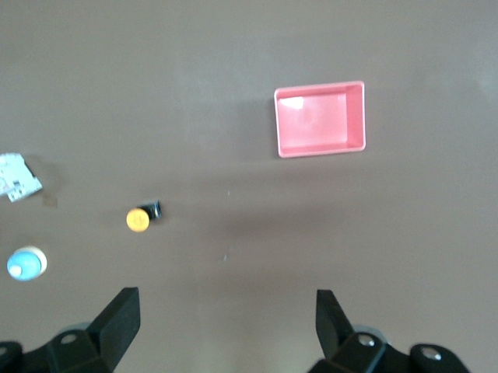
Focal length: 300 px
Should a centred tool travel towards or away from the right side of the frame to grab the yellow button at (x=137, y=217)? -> away from
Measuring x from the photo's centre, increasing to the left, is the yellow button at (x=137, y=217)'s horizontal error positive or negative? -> positive
